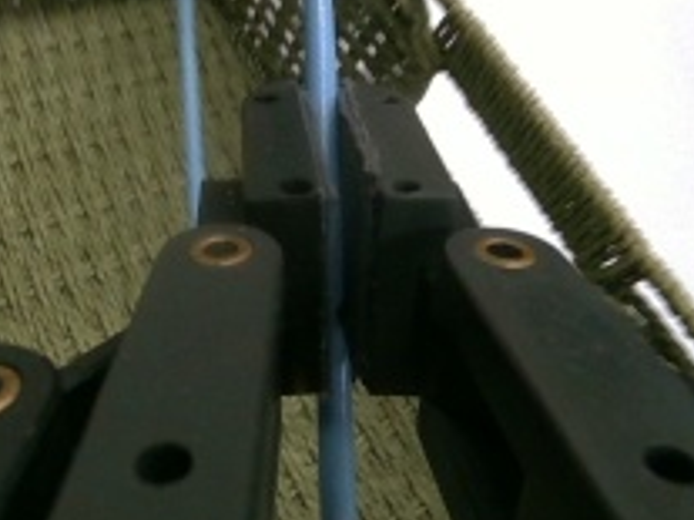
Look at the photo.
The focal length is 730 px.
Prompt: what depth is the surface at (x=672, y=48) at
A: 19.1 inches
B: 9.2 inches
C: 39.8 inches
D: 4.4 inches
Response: A

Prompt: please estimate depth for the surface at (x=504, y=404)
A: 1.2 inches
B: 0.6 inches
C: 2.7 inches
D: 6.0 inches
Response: C

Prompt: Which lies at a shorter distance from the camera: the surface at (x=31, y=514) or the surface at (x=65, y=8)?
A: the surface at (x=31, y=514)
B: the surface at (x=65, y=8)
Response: A

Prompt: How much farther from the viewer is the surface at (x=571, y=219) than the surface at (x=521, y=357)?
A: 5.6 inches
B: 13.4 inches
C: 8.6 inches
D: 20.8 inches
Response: A

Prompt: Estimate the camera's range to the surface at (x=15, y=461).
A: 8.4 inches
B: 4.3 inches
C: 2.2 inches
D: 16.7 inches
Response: C

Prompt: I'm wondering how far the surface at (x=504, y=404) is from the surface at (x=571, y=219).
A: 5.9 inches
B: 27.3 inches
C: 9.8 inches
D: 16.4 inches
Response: A

